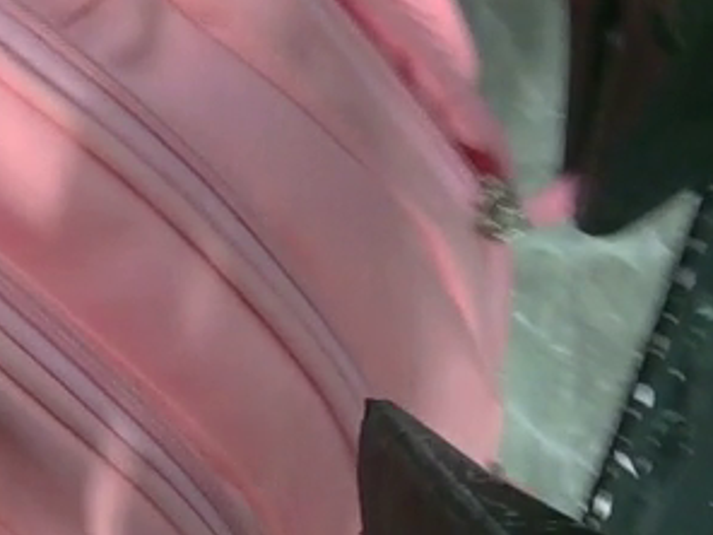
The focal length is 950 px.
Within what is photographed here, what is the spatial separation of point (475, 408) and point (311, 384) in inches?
1.97

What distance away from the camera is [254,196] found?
0.567 ft

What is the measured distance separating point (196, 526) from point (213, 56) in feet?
0.290

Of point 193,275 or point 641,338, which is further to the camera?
point 641,338

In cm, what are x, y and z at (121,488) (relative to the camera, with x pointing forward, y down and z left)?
(14.0, 3.4, 3.6)

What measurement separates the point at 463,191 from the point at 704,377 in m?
0.141

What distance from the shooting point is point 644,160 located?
0.653 ft

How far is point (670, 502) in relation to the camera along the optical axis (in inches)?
12.58

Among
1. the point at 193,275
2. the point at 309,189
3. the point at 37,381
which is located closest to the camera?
the point at 37,381

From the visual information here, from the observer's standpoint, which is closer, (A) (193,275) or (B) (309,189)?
(A) (193,275)

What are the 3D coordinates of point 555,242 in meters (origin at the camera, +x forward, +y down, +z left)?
(0.309, -0.008, -0.061)

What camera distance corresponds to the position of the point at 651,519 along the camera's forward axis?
12.59 inches

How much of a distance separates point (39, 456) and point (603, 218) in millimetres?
133

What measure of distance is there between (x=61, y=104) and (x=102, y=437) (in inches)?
2.17

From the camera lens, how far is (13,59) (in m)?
0.150

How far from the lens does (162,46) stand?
0.174 m

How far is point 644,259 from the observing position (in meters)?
0.311

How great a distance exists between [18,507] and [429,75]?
13.6 cm

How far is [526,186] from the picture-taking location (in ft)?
1.004

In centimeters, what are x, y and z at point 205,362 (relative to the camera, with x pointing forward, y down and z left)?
(15.9, 1.6, 2.6)

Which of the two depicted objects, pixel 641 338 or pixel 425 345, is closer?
pixel 425 345

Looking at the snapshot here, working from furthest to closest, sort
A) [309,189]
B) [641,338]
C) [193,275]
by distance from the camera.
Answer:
[641,338] > [309,189] > [193,275]

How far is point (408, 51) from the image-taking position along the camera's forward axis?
0.728ft
